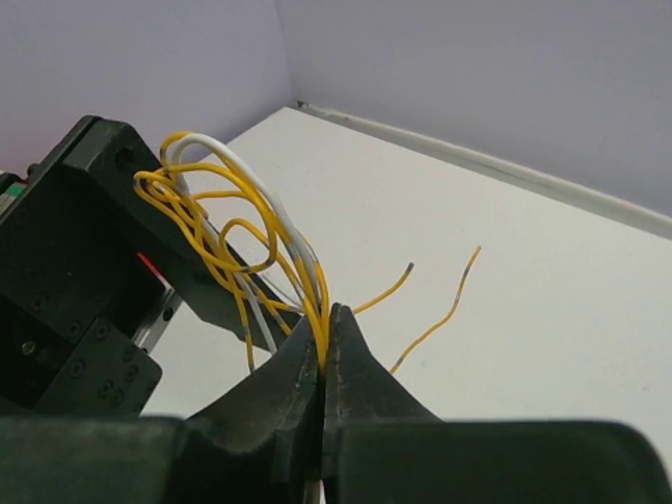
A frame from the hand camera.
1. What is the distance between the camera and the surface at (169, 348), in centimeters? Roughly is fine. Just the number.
57
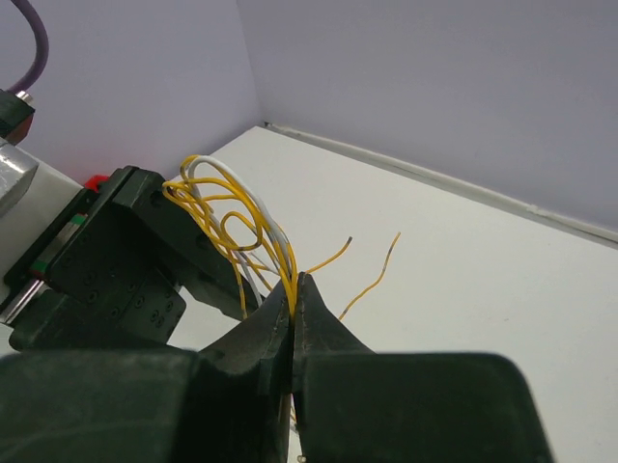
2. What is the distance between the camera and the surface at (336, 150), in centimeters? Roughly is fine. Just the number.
81
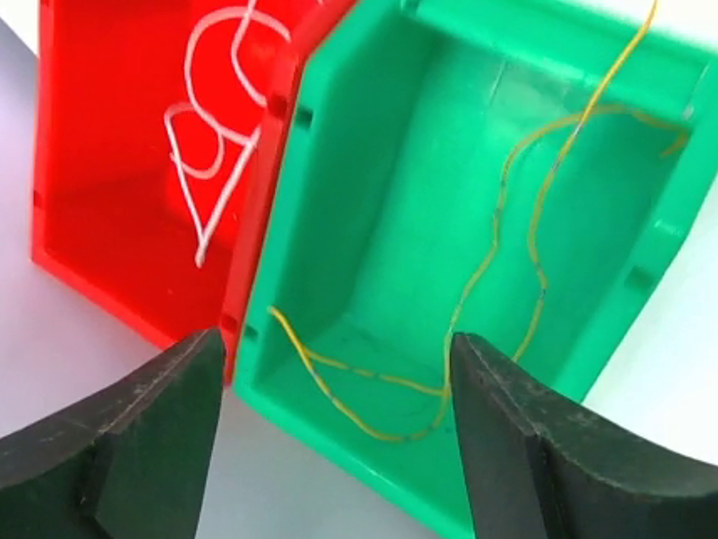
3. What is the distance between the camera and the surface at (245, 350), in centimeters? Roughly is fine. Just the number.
26
